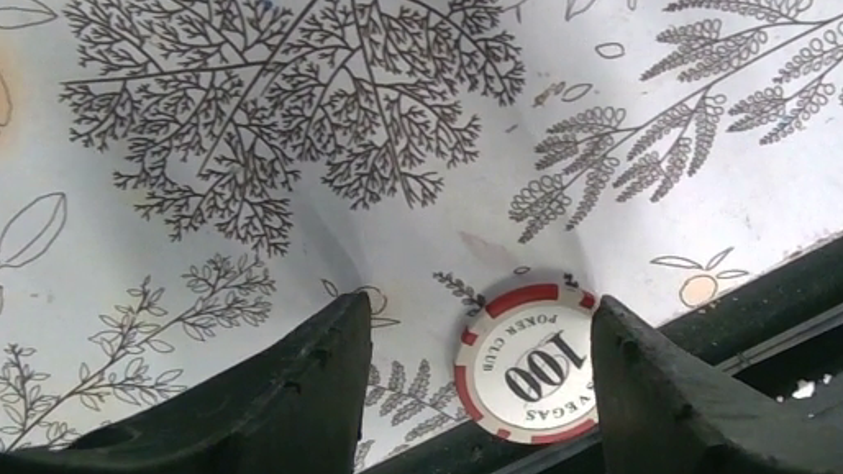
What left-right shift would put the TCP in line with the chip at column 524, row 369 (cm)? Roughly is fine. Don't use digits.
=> right by one centimetre
